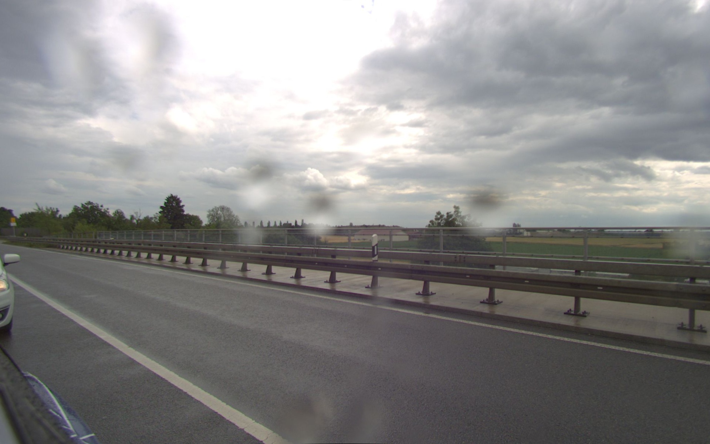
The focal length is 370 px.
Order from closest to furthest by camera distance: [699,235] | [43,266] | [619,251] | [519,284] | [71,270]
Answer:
[519,284], [699,235], [619,251], [71,270], [43,266]

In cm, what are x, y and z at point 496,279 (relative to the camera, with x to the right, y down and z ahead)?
(249, 96, 627)

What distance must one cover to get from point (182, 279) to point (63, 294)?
2.82 meters

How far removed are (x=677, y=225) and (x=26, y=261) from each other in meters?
25.7

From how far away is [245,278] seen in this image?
10.3 m

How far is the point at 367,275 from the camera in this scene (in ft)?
26.9

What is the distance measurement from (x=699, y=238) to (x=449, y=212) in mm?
34755

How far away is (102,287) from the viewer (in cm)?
945

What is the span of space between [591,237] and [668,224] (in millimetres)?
1333

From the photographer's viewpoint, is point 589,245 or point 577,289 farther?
point 589,245

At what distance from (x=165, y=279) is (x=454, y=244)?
32232mm

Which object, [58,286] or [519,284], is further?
[58,286]

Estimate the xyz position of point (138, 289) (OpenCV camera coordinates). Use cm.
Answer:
(-515, 162, 902)

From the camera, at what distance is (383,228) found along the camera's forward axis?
12065 millimetres

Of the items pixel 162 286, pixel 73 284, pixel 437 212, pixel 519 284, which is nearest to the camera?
pixel 519 284

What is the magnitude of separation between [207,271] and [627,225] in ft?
37.7

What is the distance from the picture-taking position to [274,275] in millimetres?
10537

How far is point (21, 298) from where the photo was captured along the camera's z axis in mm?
8080

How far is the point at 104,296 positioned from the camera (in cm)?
808

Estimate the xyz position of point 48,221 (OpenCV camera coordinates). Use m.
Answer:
(-55.89, 0.03, 68.53)

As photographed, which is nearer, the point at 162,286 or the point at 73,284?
the point at 162,286

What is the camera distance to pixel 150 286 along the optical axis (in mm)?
9185

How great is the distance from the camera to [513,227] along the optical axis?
936 centimetres
